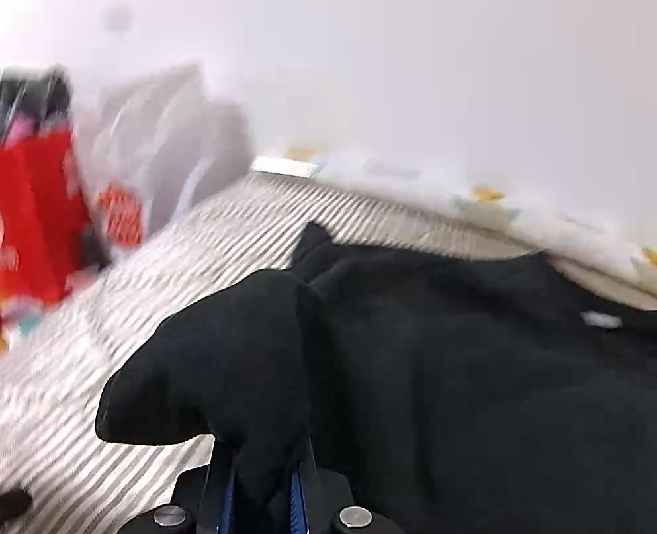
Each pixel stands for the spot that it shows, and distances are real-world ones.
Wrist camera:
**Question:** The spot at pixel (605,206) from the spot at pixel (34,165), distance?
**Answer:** About 751 millimeters

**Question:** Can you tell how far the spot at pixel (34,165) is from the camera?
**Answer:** About 451 millimeters

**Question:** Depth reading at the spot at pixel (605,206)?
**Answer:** About 431 millimeters

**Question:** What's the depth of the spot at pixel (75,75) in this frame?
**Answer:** About 593 millimeters

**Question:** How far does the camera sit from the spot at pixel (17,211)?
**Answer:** About 461 millimeters

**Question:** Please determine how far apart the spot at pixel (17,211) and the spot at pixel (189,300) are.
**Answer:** About 387 millimeters

